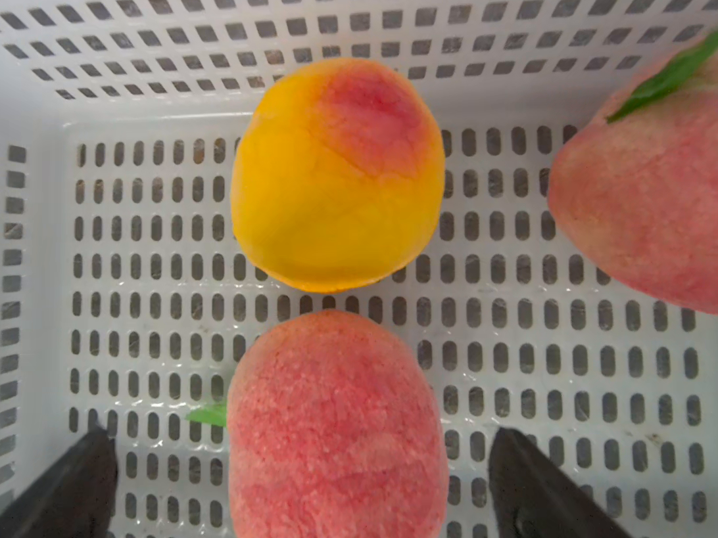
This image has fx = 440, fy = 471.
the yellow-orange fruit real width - 61 mm
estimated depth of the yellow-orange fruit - 115 mm
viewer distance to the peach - 115 mm
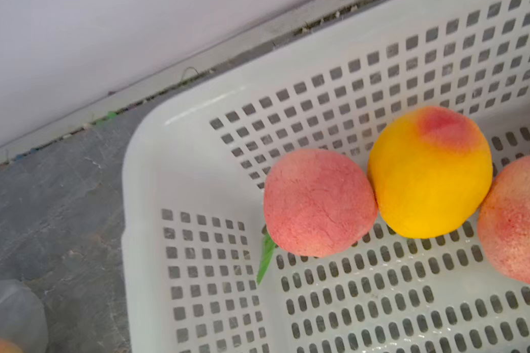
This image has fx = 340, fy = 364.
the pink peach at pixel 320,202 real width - 69 mm
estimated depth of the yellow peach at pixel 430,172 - 181 mm
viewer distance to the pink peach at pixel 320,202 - 191 mm
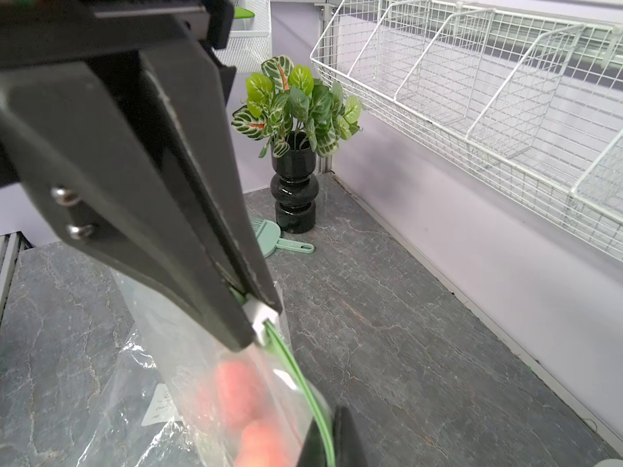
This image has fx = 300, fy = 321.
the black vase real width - 98 mm
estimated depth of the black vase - 600 mm
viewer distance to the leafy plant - 472 mm
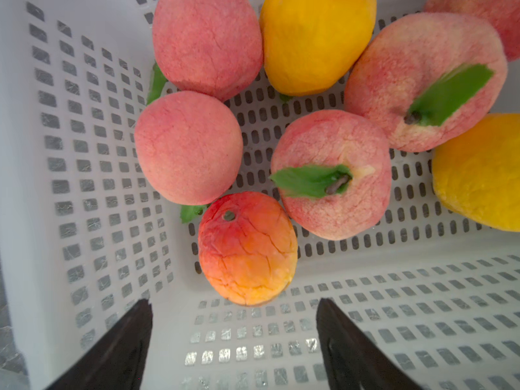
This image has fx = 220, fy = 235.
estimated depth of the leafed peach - 117 mm
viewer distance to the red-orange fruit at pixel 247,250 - 117 mm
